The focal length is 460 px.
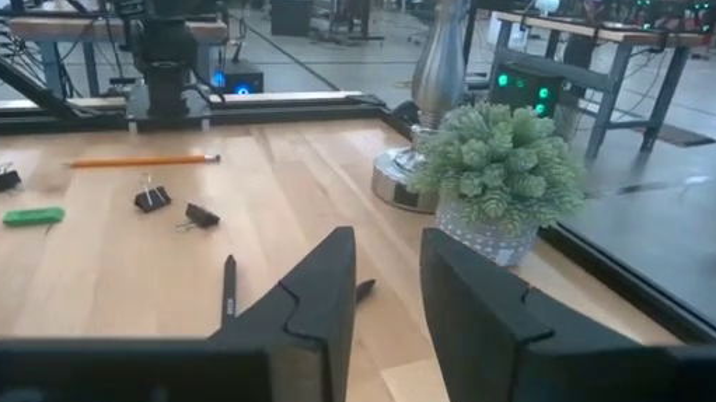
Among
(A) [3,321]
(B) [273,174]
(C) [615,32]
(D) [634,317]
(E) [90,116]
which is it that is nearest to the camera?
(A) [3,321]

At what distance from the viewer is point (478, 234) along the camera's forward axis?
40.5 cm

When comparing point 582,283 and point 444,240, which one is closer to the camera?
point 444,240

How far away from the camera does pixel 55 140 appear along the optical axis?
629 millimetres

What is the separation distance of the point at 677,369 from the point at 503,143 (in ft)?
1.177

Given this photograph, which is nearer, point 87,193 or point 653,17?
point 87,193

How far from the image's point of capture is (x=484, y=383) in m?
0.072

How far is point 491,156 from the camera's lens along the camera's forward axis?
0.380 metres

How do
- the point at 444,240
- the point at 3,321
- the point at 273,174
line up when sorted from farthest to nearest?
the point at 273,174
the point at 3,321
the point at 444,240

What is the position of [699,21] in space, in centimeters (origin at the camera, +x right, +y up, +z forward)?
(223.1, 117.4, 298.3)

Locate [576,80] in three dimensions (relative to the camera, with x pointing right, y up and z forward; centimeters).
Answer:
(148.0, 82.0, 309.5)

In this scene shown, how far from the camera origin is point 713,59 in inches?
192.25

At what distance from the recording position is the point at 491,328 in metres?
0.068

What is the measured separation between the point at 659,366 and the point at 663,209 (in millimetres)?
3120

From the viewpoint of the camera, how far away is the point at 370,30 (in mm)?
4905

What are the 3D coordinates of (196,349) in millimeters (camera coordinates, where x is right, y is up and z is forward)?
(-13, -12, 35)

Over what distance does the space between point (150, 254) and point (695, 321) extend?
1.506 feet

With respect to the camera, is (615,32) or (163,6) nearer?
(163,6)

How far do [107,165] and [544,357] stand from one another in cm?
62.6

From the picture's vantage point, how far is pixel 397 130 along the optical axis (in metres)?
0.792

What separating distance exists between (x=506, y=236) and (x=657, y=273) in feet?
6.739

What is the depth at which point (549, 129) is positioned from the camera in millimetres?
402

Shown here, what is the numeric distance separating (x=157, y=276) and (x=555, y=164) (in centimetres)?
34.9
